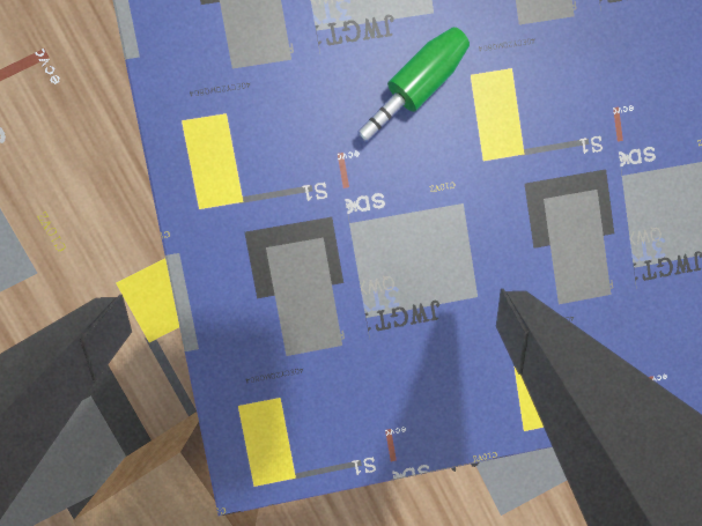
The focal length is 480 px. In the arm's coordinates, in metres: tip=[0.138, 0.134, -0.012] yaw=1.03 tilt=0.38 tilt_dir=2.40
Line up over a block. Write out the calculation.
Block: at (162, 487)
Going straight down, the gripper lands at: (313, 292)
Gap right in the image ≈ -0.048 m
Gap up in the image ≈ -0.062 m
Image right, in the arm's axes = (cos(yaw), sin(yaw)) = (cos(1.03), sin(1.03)) = (0.515, 0.857)
Image up, in the arm's axes = (-sin(yaw), cos(yaw)) = (-0.857, 0.515)
Move = gap right × image right + gap up × image up = -0.048 × (0.515, 0.857) + (-0.062) × (-0.857, 0.515) = (0.028, -0.073) m
New position = tip + move = (0.138, 0.134) + (0.028, -0.073) = (0.166, 0.061) m
Distance to move = √(0.028² + (-0.073)²) = 0.078 m
Lined up before moving (within 0.02 m)? 0.078 ≥ 0.02, so no
